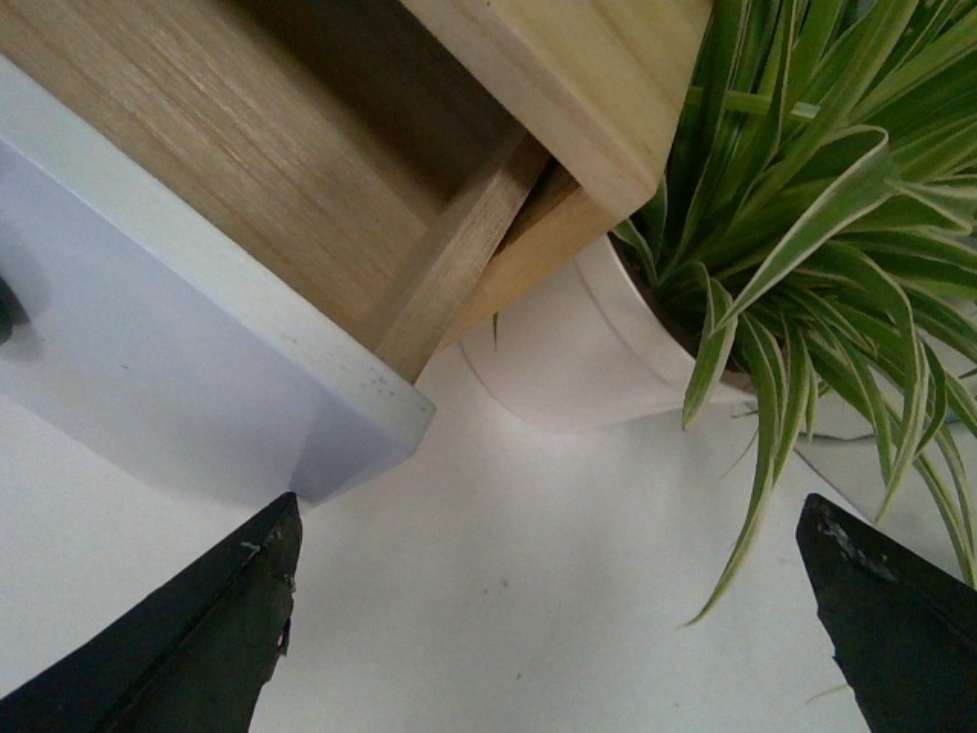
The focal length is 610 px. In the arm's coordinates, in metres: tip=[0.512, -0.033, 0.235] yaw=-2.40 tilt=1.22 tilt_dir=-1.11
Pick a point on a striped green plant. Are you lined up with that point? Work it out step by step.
Striped green plant: at (799, 240)
Spot straight below the gripper: (198, 659)
Offset right in the picture ≈ 0.050 m
Offset up in the picture ≈ 0.067 m
Picture right, in the arm's axes = (cos(yaw), sin(yaw)) = (cos(-2.40), sin(-2.40)) = (-0.737, -0.675)
Picture up, in the arm's axes = (-sin(yaw), cos(yaw)) = (0.675, -0.737)
Move = offset right × picture right + offset up × picture up = 0.050 × (-0.737, -0.675) + 0.067 × (0.675, -0.737) = (0.008, -0.083) m
Goal = tip + move = (0.512, -0.033) + (0.008, -0.083) = (0.520, -0.116) m
Length of the move = √(0.008² + (-0.083)²) = 0.083 m
Lined up (within 0.02 m)? 0.083 ≥ 0.02, so no
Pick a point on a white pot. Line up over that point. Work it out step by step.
White pot: at (582, 358)
Spot straight below the gripper: (198, 659)
Offset right in the picture ≈ 0.114 m
Offset up in the picture ≈ 0.134 m
Picture right, in the arm's axes = (cos(yaw), sin(yaw)) = (cos(-2.40), sin(-2.40)) = (-0.737, -0.675)
Picture up, in the arm's axes = (-sin(yaw), cos(yaw)) = (0.675, -0.737)
Move = offset right × picture right + offset up × picture up = 0.114 × (-0.737, -0.675) + 0.134 × (0.675, -0.737) = (0.006, -0.176) m
Goal = tip + move = (0.512, -0.033) + (0.006, -0.176) = (0.518, -0.209) m
Length of the move = √(0.006² + (-0.176)²) = 0.176 m
Lined up before moving (within 0.02 m)? 0.176 ≥ 0.02, so no
